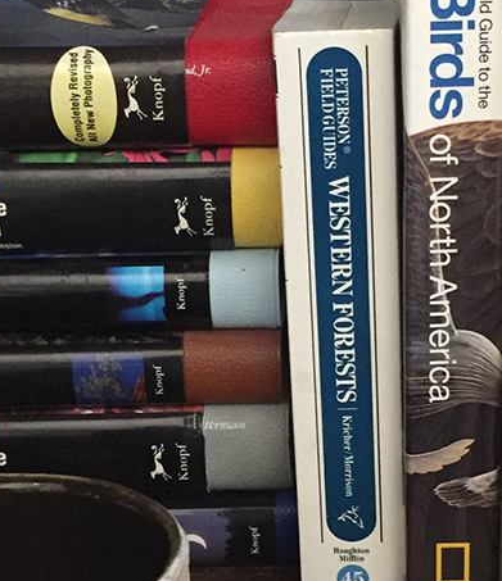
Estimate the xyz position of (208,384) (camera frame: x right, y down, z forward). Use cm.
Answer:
(-2, 4, 57)

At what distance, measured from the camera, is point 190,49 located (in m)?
0.53

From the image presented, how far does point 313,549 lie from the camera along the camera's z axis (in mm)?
553

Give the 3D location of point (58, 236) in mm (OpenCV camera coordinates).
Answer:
(-88, -24, 553)

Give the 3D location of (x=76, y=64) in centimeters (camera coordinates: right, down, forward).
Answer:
(-8, -10, 53)

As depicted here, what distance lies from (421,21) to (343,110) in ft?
0.17

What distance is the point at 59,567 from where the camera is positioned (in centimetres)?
39

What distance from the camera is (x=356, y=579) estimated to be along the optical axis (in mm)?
555

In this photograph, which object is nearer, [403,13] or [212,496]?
[403,13]

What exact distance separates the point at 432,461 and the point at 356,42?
0.60 feet

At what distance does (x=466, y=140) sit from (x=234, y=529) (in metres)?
0.22

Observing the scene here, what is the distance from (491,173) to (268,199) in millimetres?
107

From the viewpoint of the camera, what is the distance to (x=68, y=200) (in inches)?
21.5

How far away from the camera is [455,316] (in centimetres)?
51

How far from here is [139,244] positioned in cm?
56

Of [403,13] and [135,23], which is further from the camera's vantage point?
[135,23]

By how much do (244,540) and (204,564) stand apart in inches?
1.0

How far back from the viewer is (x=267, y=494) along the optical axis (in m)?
0.59

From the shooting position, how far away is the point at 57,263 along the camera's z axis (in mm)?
566

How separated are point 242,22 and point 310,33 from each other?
79mm
